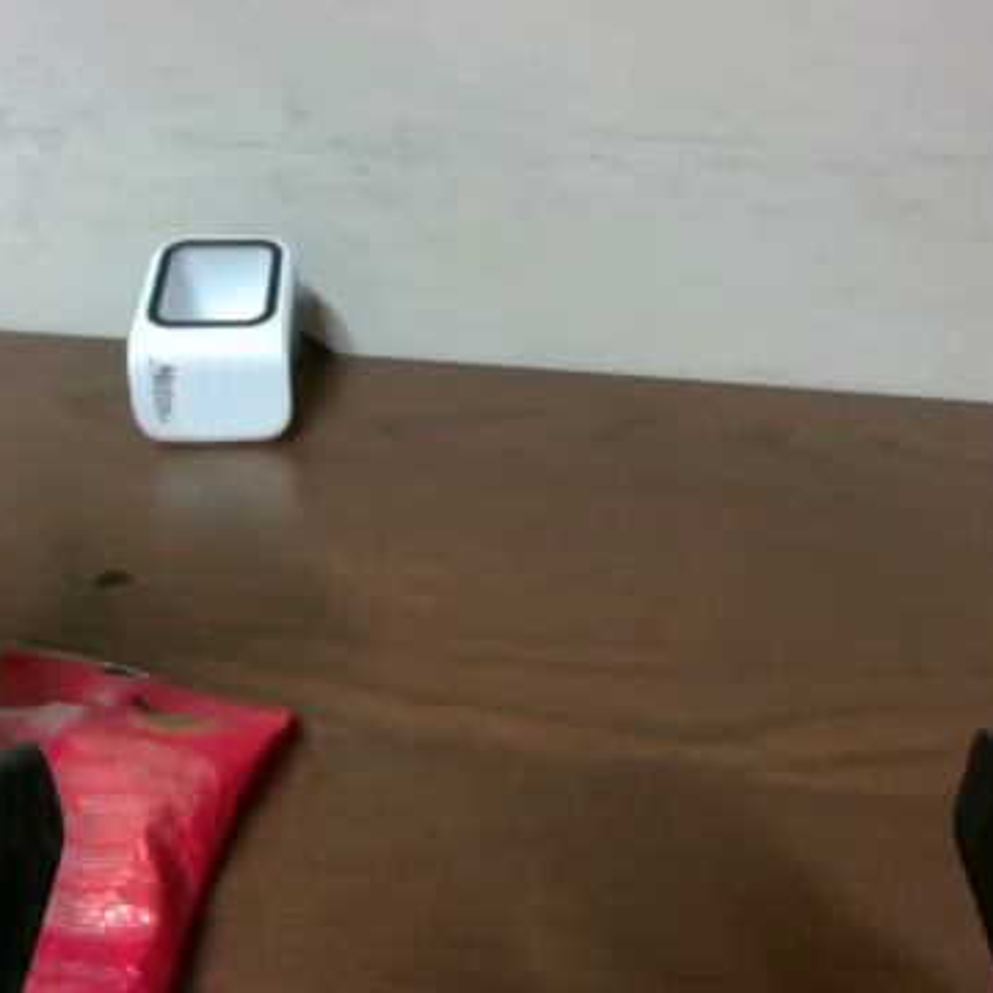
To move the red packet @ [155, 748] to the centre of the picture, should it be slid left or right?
Right.
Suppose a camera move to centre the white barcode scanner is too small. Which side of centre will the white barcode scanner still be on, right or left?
Left.
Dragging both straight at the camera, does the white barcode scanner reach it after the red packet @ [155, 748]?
Yes.
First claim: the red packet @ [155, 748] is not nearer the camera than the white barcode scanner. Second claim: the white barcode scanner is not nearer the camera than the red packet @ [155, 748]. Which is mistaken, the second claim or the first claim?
The first claim.
